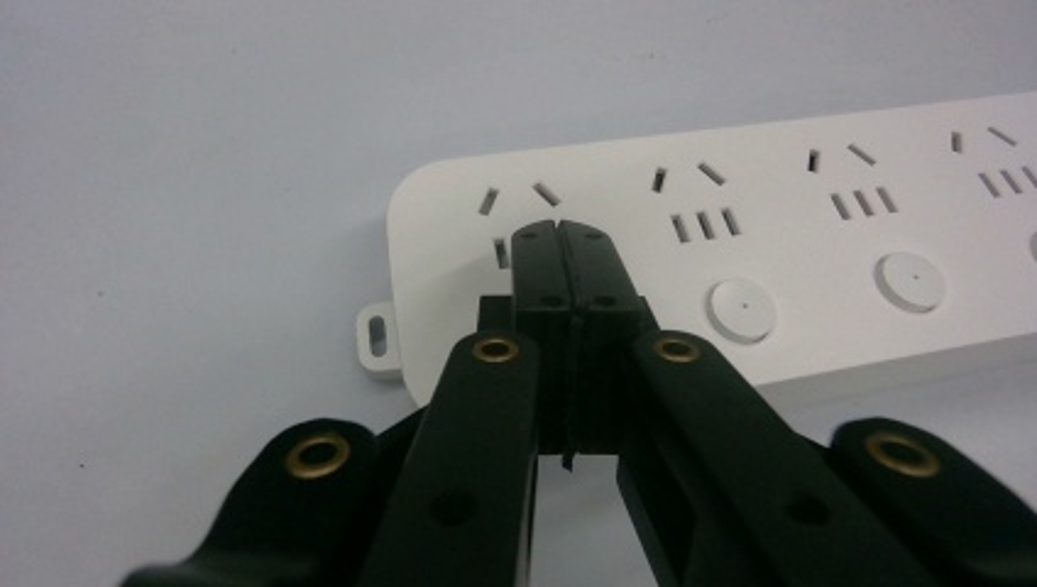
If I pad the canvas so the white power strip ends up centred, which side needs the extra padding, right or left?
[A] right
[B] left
[A] right
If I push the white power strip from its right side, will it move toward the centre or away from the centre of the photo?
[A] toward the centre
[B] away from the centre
[A] toward the centre
